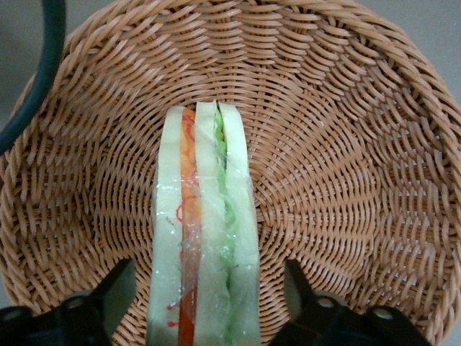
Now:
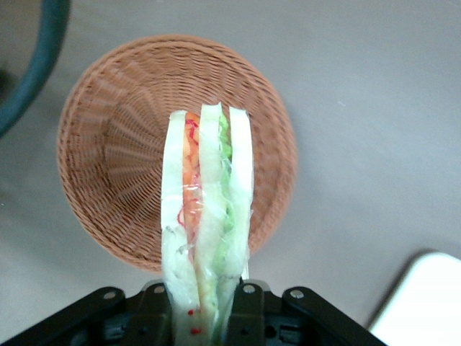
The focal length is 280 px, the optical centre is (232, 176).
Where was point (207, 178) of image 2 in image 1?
moved
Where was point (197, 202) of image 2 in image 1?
moved
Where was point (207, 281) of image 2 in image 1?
moved
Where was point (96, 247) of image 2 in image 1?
hidden
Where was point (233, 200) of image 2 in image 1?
moved
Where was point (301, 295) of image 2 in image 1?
on the gripper
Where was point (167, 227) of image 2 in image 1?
moved
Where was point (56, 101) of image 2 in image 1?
[21, 63]
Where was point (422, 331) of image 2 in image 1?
out of view
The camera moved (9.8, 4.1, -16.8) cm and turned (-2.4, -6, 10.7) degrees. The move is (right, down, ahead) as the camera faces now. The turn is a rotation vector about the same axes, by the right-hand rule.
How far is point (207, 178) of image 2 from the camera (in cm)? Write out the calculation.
Match in image 1: it moved, so can't triangulate
Estimated depth ≈ 12.6 cm
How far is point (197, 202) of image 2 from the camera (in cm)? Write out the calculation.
Match in image 1: it moved, so can't triangulate
Estimated depth ≈ 12.2 cm
